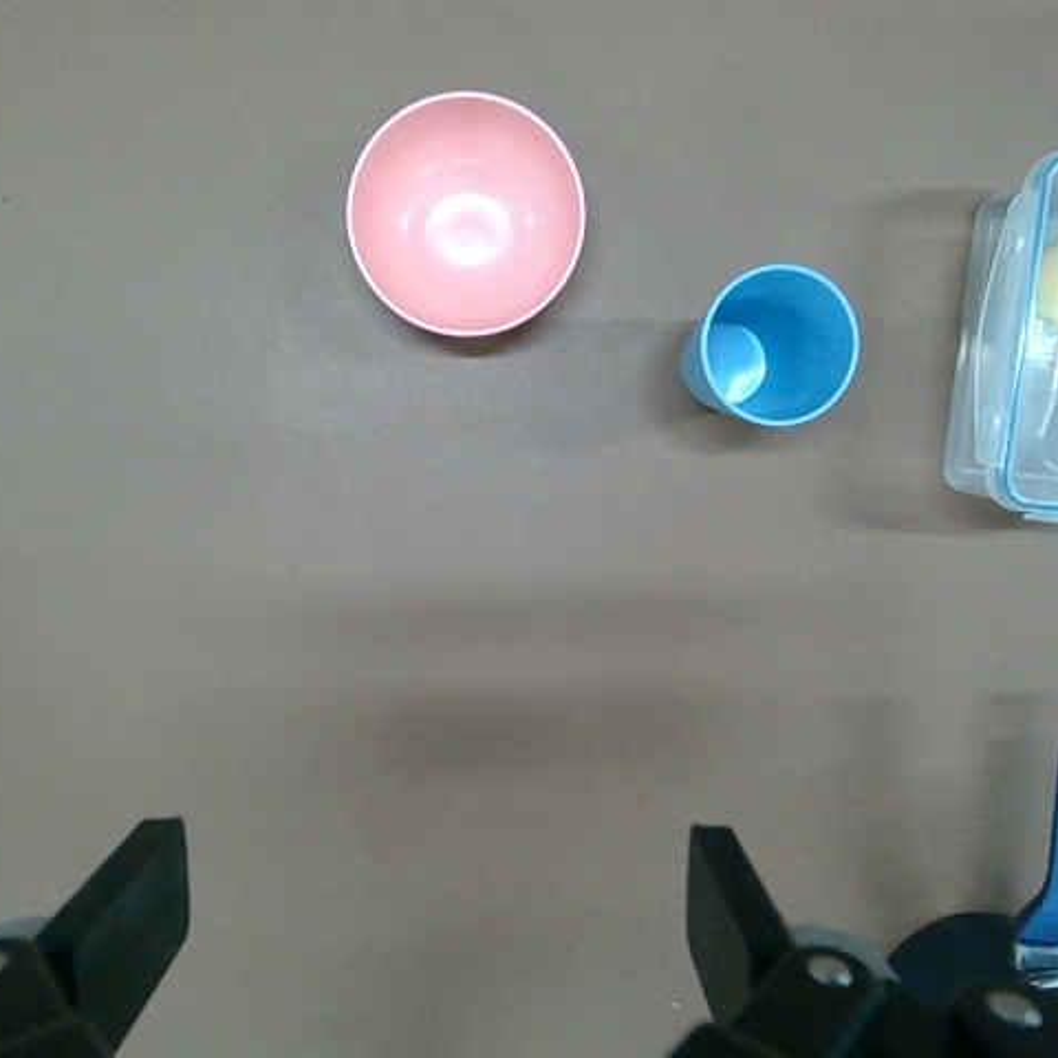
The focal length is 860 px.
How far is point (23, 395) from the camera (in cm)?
53.9
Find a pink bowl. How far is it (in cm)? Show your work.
Location: (463, 188)
Opposite edges: (380, 128), (550, 298)
Apparent span = √((550 - 380)² + (298 - 128)²) = 240 px
True span ≈ 13.5 cm
Distance = focal length · true span / apparent span = 860 · 13.5 / 240 = 48.4 cm
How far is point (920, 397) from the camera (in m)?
0.552
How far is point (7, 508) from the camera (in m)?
0.546
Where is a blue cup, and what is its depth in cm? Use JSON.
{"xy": [772, 351], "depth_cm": 52.8}
